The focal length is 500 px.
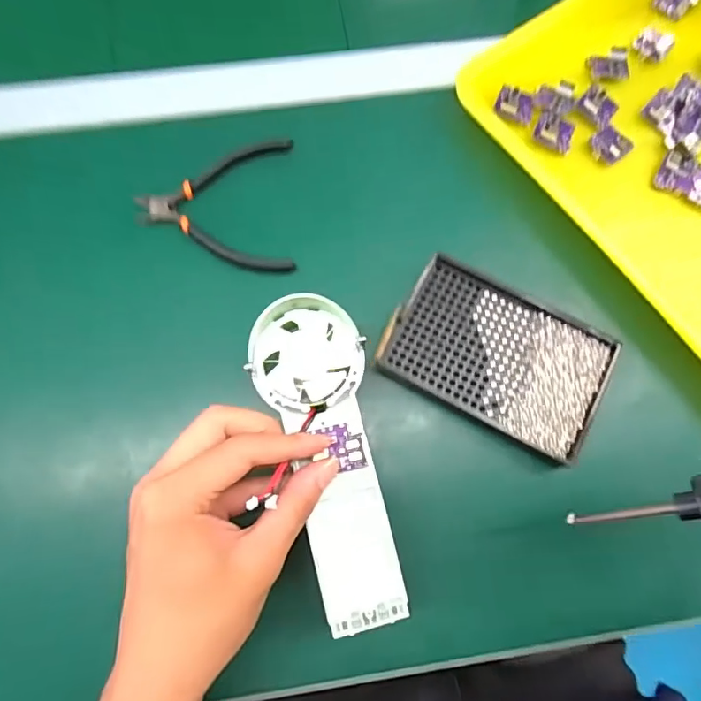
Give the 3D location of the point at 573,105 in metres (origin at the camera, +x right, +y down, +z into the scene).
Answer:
(0.167, -0.184, 0.371)

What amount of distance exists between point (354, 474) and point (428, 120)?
0.26m

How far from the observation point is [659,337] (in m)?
0.33

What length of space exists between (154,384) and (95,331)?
10.0 centimetres

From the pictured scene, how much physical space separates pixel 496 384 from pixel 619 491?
4.08 inches

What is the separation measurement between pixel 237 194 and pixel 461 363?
0.20 m

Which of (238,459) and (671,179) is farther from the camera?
(671,179)

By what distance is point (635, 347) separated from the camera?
1.128ft

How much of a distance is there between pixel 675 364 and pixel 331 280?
0.791 feet

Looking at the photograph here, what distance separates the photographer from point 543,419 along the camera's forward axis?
0.32 metres

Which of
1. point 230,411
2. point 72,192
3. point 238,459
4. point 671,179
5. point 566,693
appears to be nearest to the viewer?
point 238,459

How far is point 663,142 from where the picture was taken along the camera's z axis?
1.218 feet

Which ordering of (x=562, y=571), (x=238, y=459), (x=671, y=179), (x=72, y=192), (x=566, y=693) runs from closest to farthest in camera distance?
(x=238, y=459) < (x=562, y=571) < (x=671, y=179) < (x=566, y=693) < (x=72, y=192)

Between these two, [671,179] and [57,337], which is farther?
[57,337]

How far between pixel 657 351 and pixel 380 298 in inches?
7.58

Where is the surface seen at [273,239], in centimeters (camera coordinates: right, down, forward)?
(-5.6, -8.1, 36.5)

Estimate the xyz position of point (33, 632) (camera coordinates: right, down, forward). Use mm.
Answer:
(-332, 295, 539)

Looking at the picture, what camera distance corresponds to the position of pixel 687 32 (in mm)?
395

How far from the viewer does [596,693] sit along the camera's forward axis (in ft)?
1.32

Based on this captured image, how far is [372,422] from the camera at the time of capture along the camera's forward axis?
0.34 meters

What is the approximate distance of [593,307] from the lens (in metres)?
0.35

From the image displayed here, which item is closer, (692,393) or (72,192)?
(692,393)

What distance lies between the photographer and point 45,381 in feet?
1.72
